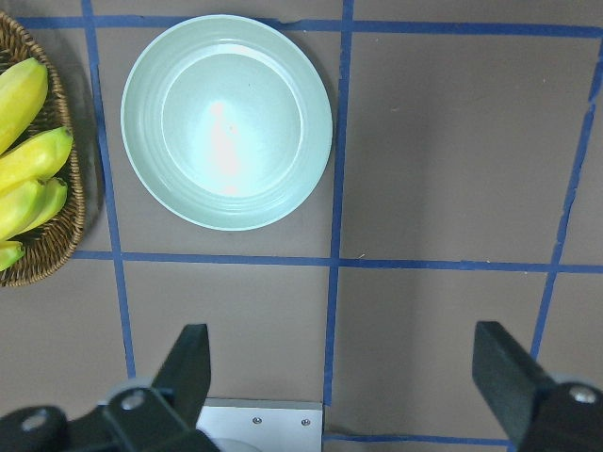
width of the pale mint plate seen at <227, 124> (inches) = 7.7
